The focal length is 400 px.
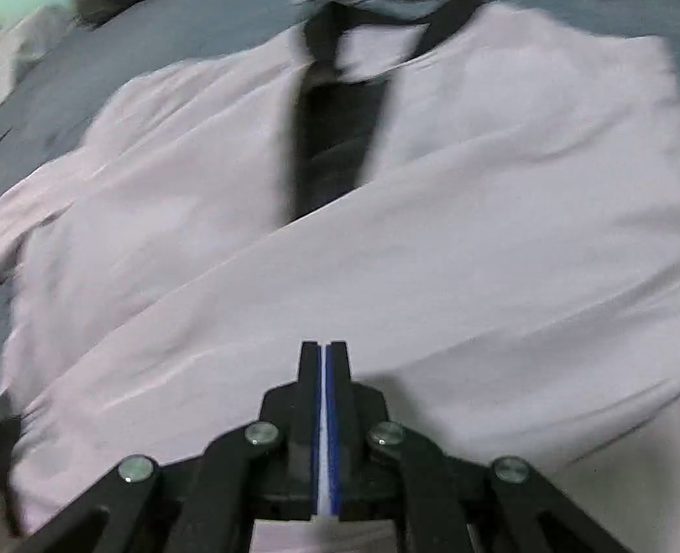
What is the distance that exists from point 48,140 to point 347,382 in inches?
22.47

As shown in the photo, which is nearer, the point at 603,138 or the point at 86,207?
the point at 603,138

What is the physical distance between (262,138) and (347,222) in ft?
0.315

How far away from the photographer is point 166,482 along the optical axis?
7.3 centimetres

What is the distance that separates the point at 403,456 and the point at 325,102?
24.6 centimetres

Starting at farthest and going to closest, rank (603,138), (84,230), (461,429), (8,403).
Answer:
1. (84,230)
2. (8,403)
3. (603,138)
4. (461,429)

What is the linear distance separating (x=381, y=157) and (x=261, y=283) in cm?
9.9

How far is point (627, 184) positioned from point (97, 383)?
29.0cm

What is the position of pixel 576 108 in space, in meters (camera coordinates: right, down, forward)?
(0.135, -0.092, 0.183)

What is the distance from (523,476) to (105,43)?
89.0cm

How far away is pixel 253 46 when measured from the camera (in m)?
0.383

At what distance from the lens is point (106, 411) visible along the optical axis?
177 mm

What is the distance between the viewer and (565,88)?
19.3 centimetres

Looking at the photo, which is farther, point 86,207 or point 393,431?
point 86,207

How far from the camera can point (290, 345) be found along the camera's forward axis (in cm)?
16.9

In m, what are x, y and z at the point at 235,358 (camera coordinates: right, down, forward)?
(-0.047, 0.037, 0.174)

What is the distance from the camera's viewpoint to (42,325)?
0.232 meters

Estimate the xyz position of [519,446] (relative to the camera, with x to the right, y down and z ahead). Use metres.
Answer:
(0.061, 0.058, 0.117)

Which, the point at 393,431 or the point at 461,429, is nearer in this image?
the point at 393,431

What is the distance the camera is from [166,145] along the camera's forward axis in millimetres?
263

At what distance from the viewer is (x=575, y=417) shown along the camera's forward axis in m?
0.118

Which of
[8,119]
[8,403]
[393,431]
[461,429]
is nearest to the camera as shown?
[393,431]

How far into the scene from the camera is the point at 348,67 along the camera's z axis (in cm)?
28.8
